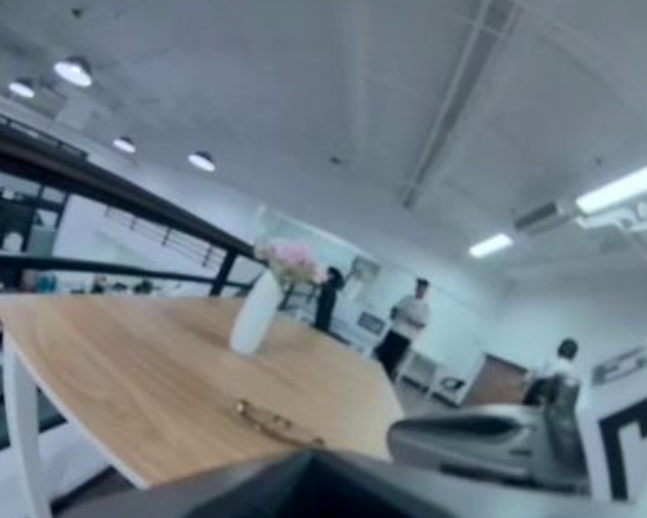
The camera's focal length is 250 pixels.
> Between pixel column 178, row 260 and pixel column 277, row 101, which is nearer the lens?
Pixel column 277, row 101
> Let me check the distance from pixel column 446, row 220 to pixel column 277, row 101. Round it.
12 ft
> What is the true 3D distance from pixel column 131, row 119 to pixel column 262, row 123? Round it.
10 ft
